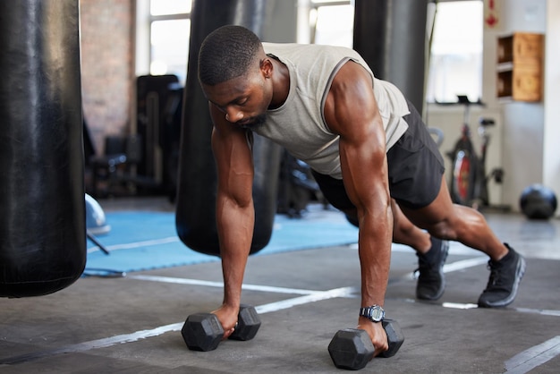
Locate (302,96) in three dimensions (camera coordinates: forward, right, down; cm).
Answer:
(200, 6, -22)

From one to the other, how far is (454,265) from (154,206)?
4816 mm

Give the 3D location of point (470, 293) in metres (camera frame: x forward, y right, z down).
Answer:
(3.07, 0.71, 0.40)

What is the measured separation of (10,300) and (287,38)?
1756mm

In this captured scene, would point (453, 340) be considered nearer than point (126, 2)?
Yes

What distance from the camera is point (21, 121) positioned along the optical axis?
182 centimetres

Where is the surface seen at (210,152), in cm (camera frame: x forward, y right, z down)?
(273, -23, -11)

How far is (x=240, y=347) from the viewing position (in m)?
2.12

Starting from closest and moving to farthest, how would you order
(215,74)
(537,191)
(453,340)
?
(215,74)
(453,340)
(537,191)

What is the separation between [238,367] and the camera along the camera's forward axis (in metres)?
1.90

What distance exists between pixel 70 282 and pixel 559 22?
22.0 ft

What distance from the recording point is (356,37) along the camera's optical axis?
3150mm

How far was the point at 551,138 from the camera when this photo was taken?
775cm

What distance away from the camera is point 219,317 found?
214 cm

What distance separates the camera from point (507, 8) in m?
8.08

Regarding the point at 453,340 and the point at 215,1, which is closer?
the point at 453,340

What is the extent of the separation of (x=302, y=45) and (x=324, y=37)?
24.4 feet

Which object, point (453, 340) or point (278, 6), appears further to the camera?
point (278, 6)

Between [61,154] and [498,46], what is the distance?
6441mm

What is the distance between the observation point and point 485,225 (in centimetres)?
266

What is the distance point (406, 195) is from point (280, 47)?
61cm

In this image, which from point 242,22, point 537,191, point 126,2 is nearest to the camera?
point 242,22

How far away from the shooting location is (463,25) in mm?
8703
